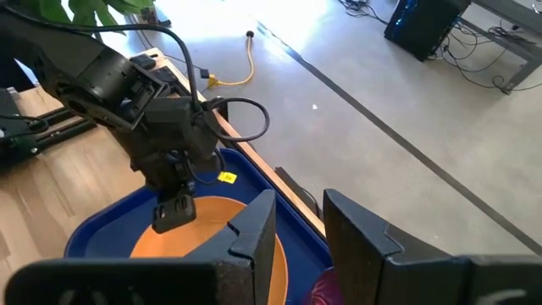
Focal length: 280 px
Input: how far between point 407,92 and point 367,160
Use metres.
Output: about 0.89 m
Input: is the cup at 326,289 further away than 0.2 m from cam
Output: yes
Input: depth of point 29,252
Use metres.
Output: about 0.45 m
